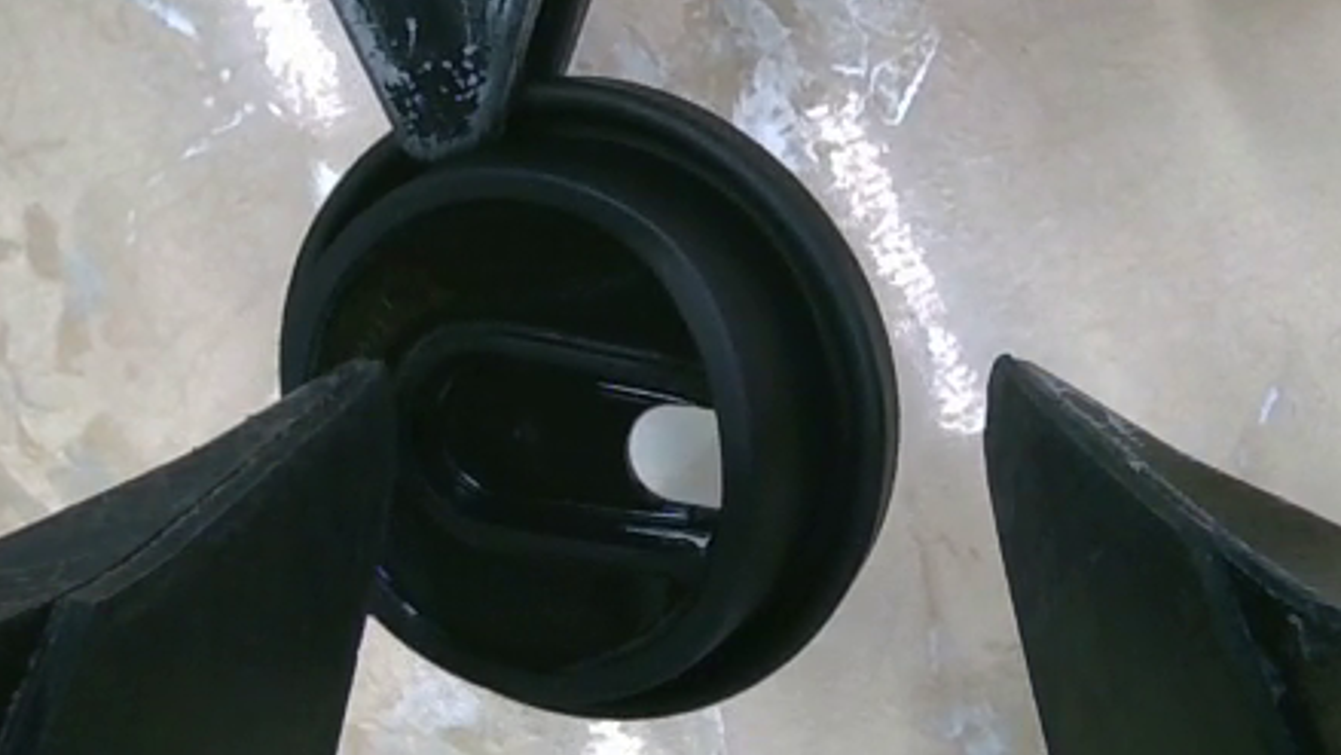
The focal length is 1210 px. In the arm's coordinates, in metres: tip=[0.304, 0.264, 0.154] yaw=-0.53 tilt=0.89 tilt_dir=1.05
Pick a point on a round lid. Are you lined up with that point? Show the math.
Round lid: at (737, 255)
Spot straight below the gripper: (688, 386)
Gap right in the picture ~ 0.007 m
Gap up in the picture ~ 0.017 m
Picture right, in the arm's axes = (cos(yaw), sin(yaw)) = (cos(-0.53), sin(-0.53)) = (0.863, -0.506)
Picture up, in the arm's axes = (-sin(yaw), cos(yaw)) = (0.506, 0.863)
Move = gap right * picture right + gap up * picture up = 0.007 * (0.863, -0.506) + 0.017 * (0.506, 0.863) = (0.015, 0.011) m
Target = tip + move = (0.304, 0.264) + (0.015, 0.011) = (0.319, 0.275) m
Distance to move = sqrt(0.015**2 + 0.011**2) = 0.019 m
Lined up (within 0.02 m)? 0.019 < 0.02, so yes
